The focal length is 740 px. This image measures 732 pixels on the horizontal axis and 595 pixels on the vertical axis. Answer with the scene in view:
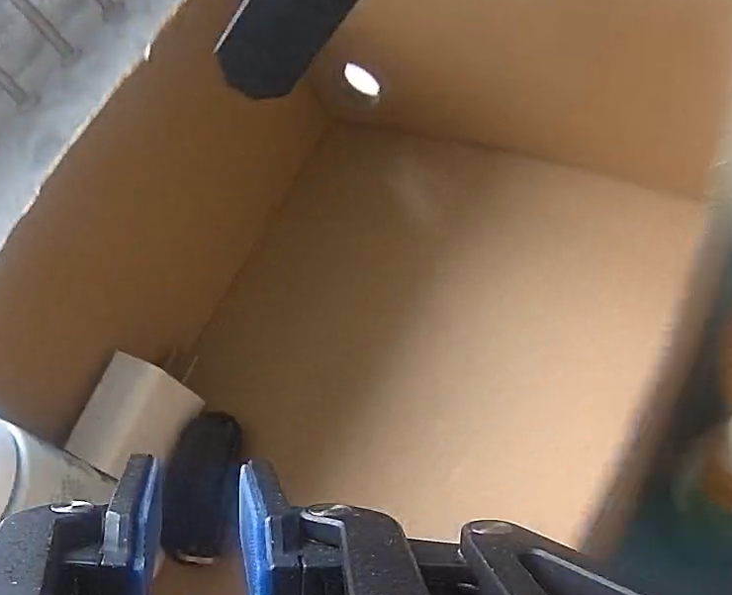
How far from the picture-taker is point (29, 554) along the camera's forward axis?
82 mm

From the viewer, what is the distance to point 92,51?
1.655 metres

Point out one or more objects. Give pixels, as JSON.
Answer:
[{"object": "white charger", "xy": [138, 407]}, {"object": "black key fob", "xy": [203, 499]}, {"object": "open cardboard box", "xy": [485, 283]}]

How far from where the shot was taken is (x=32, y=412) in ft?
1.044

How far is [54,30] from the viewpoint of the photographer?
1621 mm

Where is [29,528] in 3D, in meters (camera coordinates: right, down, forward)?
(-0.045, 0.032, 0.089)

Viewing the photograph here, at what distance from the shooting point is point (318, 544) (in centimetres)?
10.3

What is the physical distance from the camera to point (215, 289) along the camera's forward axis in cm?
39.5

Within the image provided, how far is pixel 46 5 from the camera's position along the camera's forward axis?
5.198 ft

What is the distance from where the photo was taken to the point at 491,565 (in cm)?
8.7
